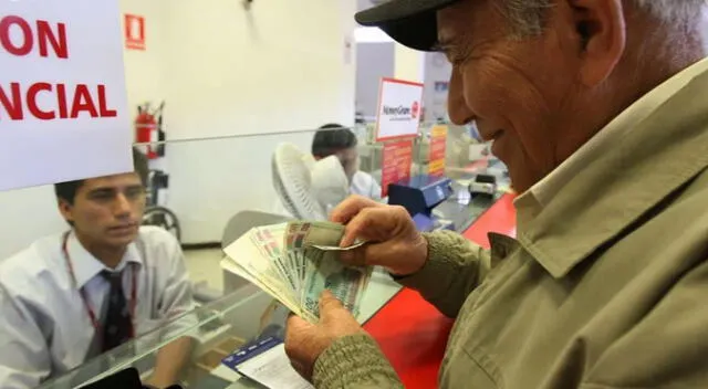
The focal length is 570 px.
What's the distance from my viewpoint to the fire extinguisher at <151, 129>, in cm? ~415 cm
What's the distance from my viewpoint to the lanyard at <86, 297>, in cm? ~183 cm
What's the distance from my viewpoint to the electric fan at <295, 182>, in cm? ~202 cm
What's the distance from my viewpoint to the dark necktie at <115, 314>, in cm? ~187 cm
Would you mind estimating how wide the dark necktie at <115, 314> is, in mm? ~76 mm
